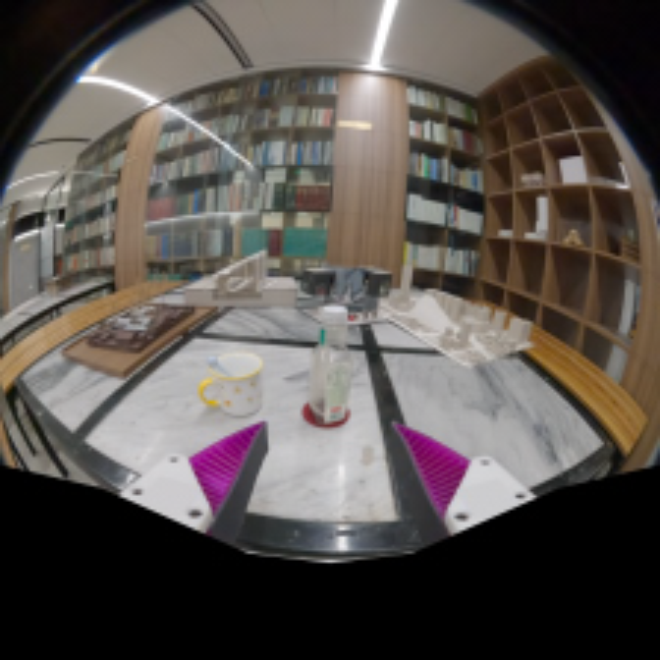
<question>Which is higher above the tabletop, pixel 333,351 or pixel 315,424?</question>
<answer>pixel 333,351</answer>
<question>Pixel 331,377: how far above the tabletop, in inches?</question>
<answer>approximately 4.1in</answer>
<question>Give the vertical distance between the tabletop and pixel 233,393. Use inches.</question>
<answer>approximately 2.3in</answer>
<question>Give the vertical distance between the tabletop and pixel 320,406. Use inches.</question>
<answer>approximately 1.9in</answer>
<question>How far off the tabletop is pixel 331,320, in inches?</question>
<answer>approximately 7.6in</answer>
